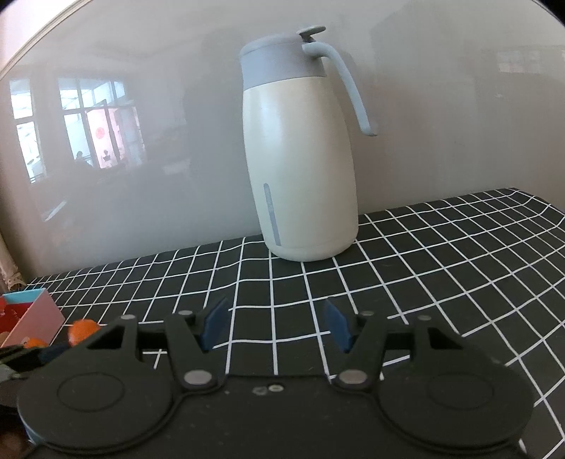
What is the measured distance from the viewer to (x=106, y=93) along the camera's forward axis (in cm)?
33.0

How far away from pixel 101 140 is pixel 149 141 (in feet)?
0.334

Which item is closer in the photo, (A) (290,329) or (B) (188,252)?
(A) (290,329)

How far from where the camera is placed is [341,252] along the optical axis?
0.322 metres

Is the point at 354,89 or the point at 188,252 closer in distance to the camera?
the point at 354,89

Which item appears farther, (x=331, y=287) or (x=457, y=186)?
(x=457, y=186)

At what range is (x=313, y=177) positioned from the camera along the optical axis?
27.4 cm

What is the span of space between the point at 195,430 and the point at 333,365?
17.1cm

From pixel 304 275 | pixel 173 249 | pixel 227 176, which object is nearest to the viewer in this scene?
pixel 304 275

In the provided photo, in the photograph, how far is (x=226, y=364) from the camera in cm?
20.0

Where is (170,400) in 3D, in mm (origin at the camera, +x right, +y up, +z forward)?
(-23, -35, 46)

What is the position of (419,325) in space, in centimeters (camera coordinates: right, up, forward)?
(4.9, -3.0, 7.8)

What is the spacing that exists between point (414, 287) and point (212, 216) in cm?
32.2

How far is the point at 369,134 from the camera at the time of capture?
0.760 ft

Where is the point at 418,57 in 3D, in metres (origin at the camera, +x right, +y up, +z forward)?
(0.237, 0.305, 0.313)

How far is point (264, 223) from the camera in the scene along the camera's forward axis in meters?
0.327

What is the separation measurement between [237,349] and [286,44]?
30.2cm

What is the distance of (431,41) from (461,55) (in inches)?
2.83

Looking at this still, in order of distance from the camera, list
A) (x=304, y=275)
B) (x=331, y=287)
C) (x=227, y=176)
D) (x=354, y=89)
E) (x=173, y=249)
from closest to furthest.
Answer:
1. (x=354, y=89)
2. (x=331, y=287)
3. (x=304, y=275)
4. (x=227, y=176)
5. (x=173, y=249)

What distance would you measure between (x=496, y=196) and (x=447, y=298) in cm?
33.7

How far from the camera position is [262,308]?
0.261 meters

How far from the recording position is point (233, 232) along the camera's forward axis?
43.7cm

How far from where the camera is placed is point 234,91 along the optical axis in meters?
0.347
